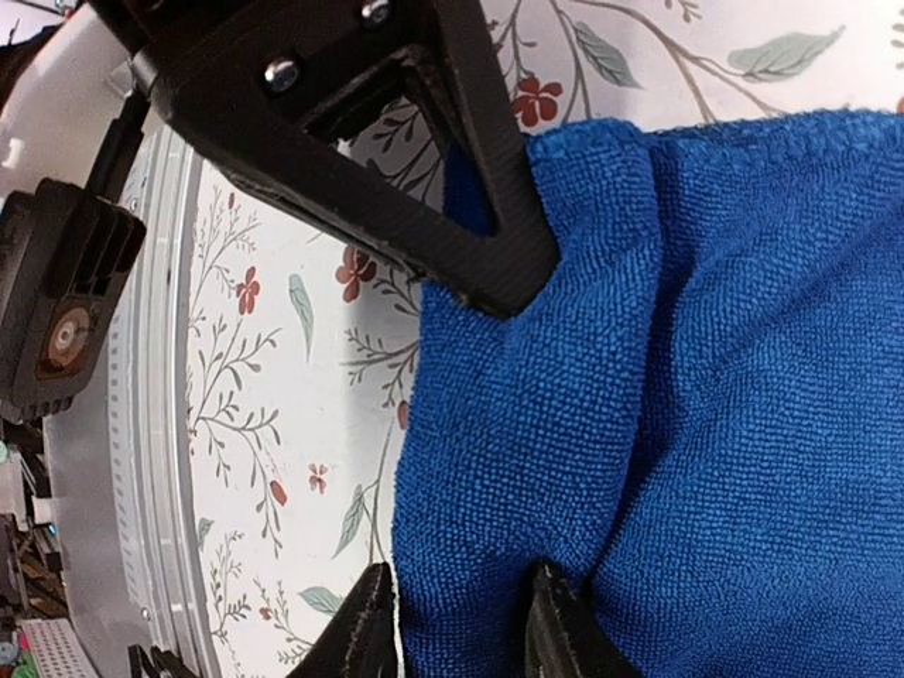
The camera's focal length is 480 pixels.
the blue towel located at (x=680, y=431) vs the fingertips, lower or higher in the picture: higher
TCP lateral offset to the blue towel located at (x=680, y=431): 1.7 in to the right
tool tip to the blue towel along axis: 0.3 in
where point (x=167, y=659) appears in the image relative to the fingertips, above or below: below
